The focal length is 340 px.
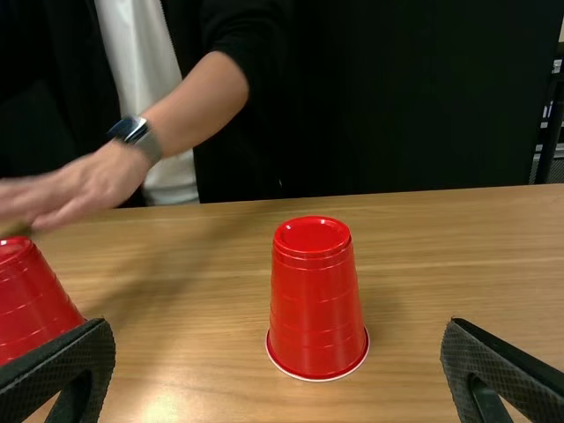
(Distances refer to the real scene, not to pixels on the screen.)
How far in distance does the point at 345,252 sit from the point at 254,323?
14.3 centimetres

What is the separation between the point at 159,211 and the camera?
0.640m

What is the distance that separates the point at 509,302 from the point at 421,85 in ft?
1.835

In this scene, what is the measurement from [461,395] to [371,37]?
751mm

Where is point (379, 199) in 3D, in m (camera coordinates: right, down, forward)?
(0.180, -0.023, 0.598)

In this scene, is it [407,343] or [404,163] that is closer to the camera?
[407,343]

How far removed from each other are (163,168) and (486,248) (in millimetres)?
549

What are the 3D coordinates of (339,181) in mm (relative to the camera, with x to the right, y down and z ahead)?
(144, -73, 778)

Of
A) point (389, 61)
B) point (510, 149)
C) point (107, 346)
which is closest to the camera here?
point (107, 346)

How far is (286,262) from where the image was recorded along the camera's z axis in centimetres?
26.1

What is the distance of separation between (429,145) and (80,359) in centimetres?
85.8

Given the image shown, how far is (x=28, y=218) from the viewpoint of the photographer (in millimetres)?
339

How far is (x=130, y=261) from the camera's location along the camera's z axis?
48.5 cm

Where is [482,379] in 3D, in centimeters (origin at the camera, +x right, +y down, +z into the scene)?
(4.7, 3.8, 7.6)

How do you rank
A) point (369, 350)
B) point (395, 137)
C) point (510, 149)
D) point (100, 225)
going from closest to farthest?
point (369, 350) < point (100, 225) < point (395, 137) < point (510, 149)

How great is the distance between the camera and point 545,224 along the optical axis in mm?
475

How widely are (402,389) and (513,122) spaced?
816 millimetres

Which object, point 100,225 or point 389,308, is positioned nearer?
point 389,308

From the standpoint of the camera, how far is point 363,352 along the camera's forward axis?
11.83 inches

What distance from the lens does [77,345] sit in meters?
0.079

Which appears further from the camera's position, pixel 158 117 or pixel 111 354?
pixel 158 117

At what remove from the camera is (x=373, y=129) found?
0.764 meters

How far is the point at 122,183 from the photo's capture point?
388 millimetres
